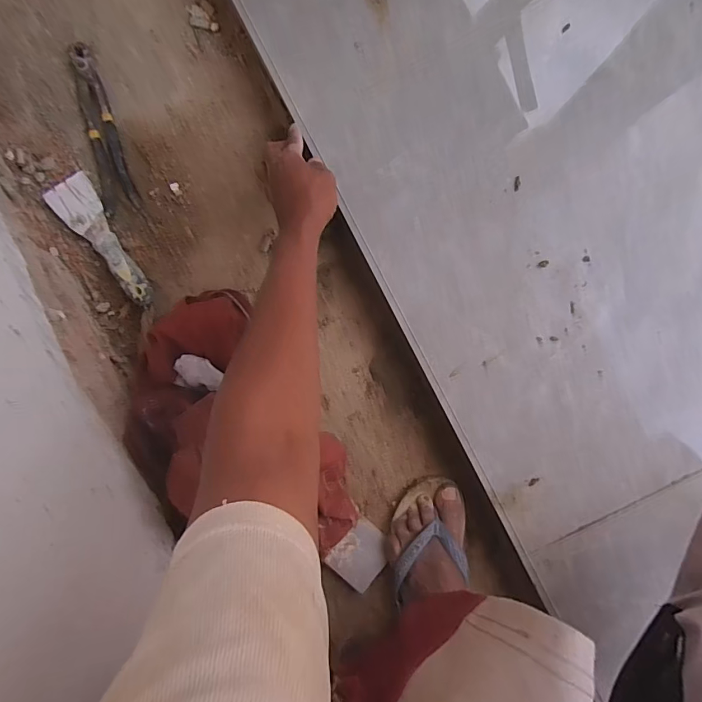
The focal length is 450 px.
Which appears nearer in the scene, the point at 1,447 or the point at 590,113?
the point at 1,447

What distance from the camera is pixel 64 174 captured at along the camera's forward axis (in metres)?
0.590

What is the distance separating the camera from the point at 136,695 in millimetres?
166

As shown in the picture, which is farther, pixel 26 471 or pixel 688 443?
pixel 688 443

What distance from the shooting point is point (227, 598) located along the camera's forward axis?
0.197m

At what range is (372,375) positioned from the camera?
604 mm

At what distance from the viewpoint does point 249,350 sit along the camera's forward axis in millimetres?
341

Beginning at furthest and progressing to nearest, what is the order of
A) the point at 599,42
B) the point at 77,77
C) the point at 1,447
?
the point at 77,77, the point at 599,42, the point at 1,447

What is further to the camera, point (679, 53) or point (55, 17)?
point (55, 17)

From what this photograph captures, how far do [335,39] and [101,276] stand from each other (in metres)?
0.423

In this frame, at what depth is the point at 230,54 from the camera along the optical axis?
0.584 metres

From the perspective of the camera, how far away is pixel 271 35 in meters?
0.532

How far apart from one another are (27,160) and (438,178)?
0.536 meters

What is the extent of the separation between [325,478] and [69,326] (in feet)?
1.215

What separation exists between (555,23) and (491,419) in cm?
47.7

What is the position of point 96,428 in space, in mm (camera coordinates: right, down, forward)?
(-279, 85, 489)

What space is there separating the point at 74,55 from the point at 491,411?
2.283 feet

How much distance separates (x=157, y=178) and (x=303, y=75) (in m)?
0.230

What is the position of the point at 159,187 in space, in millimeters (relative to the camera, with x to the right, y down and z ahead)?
(-253, -215, 590)

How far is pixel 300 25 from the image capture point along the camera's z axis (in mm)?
533

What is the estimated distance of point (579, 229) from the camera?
538 millimetres

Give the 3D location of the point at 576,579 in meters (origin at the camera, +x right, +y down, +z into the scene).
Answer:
(0.281, 0.284, 0.557)

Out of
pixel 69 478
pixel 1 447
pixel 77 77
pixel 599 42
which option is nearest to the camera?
pixel 1 447
